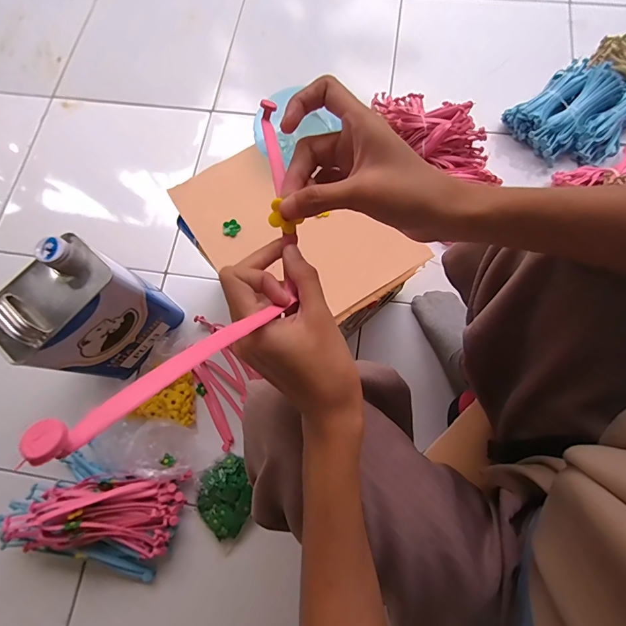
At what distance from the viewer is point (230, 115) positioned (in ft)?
2.65

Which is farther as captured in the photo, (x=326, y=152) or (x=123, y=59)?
(x=123, y=59)

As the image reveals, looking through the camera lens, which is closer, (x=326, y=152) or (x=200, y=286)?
(x=326, y=152)

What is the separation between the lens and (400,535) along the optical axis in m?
0.29

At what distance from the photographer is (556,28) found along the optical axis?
2.633 ft

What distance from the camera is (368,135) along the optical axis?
21.3 centimetres

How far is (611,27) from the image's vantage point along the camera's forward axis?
81.2cm

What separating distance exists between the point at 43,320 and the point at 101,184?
1.555ft

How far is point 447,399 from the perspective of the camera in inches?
25.46

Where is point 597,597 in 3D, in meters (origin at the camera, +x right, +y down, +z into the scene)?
(0.136, 0.135, 0.182)

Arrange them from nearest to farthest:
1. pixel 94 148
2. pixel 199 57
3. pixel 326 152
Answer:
pixel 326 152 → pixel 94 148 → pixel 199 57

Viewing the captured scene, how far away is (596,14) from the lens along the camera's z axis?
79.7cm

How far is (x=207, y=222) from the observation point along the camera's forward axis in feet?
1.63

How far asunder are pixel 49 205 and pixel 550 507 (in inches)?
39.63

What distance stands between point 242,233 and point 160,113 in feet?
1.85

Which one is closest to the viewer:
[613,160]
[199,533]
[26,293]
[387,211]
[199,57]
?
[387,211]

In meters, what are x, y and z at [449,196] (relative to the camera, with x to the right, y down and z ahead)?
(0.079, -0.068, 0.213)

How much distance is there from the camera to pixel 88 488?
575 mm

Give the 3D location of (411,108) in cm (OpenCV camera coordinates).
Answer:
(19.8, -41.2, 73.0)

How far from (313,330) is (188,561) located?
599 millimetres

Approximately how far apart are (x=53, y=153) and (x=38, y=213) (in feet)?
0.46

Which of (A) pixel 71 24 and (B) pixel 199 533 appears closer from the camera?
(B) pixel 199 533

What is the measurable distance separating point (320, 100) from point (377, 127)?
0.135 ft
